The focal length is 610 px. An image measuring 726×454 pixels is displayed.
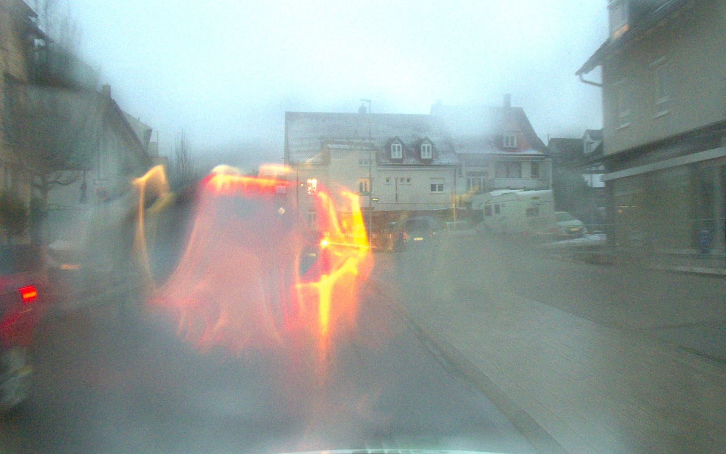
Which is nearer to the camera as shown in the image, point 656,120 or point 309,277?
point 656,120

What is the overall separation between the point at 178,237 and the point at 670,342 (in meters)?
27.8

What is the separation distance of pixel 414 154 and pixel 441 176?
127 inches

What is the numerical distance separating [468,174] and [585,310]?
50.3 metres

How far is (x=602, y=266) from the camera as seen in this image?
18.9m

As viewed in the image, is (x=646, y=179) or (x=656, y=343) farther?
(x=646, y=179)

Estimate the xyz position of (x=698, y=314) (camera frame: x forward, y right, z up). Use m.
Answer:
(9.21, 4.98, -1.31)

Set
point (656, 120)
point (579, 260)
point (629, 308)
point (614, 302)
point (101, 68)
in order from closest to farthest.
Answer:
point (629, 308) < point (614, 302) < point (101, 68) < point (656, 120) < point (579, 260)

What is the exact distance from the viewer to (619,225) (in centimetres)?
2205

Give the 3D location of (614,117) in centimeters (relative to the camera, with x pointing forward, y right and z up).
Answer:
(2211, 889, 364)

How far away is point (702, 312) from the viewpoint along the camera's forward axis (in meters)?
9.39

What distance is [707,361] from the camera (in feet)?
21.1

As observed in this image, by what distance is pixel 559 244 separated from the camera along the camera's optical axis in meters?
30.8

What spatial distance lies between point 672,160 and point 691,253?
430 cm

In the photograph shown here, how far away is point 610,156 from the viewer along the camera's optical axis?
19457mm

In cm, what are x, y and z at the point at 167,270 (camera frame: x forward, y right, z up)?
(3144, -1038, -232)

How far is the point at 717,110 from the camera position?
1625cm

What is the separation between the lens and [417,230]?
33.9 metres

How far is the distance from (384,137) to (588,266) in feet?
134

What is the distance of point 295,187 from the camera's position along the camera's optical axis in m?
55.2

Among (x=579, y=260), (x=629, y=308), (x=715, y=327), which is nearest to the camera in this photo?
(x=715, y=327)

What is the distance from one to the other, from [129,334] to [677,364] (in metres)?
7.09

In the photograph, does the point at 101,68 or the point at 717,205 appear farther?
the point at 717,205
